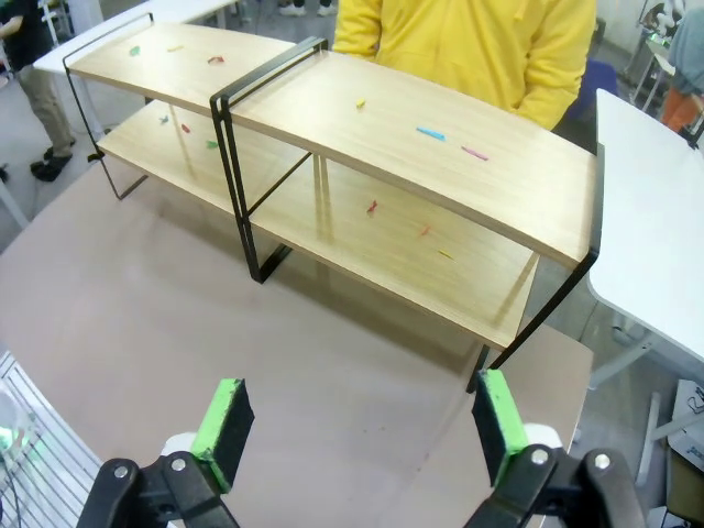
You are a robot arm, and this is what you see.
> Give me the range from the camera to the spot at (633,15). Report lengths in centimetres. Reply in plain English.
The depth of the spot at (633,15) is 352.1 centimetres.
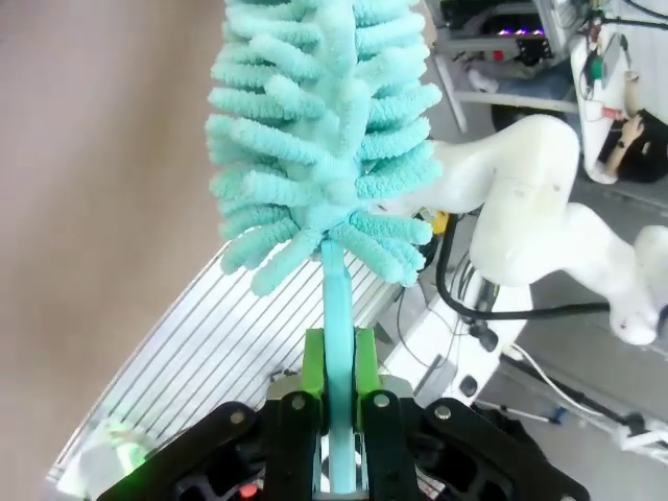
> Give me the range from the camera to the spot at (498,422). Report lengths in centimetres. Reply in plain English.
The depth of the spot at (498,422) is 155.7 centimetres.
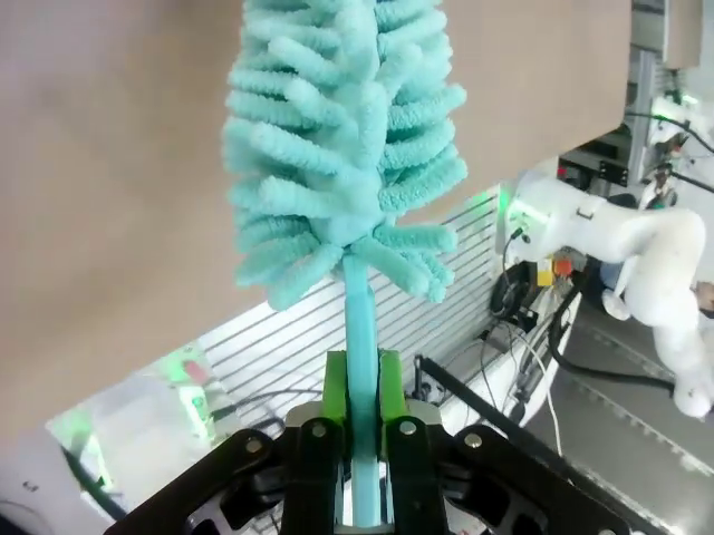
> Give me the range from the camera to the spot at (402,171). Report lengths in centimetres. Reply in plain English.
The depth of the spot at (402,171) is 11.9 centimetres.
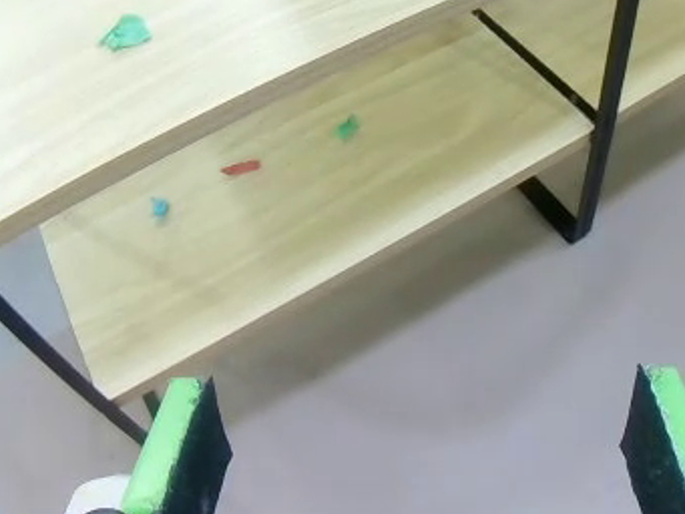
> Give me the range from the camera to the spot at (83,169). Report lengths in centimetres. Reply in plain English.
The depth of the spot at (83,169) is 31.4 centimetres.
